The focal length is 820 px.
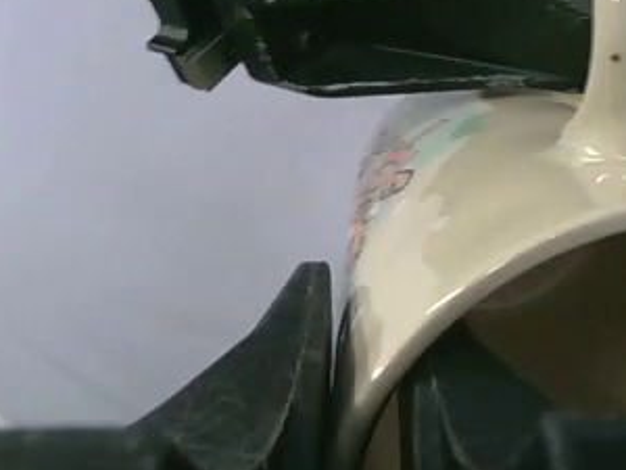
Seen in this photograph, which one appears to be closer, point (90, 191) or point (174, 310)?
point (90, 191)

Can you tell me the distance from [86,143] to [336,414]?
630mm

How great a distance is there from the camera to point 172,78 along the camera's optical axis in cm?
69.5

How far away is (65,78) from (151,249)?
0.540ft

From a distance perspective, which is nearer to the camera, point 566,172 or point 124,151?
point 566,172

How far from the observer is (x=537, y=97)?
15.6cm

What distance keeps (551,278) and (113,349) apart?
2.136ft

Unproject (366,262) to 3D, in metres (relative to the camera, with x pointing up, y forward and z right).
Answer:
(-0.004, 0.126, 0.008)

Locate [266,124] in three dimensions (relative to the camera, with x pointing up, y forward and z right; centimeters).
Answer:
(9.8, 72.7, -4.0)

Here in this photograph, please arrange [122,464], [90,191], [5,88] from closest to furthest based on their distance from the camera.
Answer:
[122,464]
[5,88]
[90,191]

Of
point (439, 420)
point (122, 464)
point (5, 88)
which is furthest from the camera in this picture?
point (5, 88)

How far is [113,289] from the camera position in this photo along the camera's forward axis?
29.38 inches

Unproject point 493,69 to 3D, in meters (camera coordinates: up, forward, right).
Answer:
(0.032, 0.155, 0.035)

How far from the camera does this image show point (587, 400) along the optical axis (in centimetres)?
15.7

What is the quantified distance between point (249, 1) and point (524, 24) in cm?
5.6

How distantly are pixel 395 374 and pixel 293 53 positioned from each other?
0.313 feet

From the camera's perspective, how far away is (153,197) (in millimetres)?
727

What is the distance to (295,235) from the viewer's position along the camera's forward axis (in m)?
0.77

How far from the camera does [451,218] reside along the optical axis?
115mm

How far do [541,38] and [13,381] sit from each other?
70.1 centimetres

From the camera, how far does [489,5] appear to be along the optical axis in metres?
0.14

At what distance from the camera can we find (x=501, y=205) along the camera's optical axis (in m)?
0.11
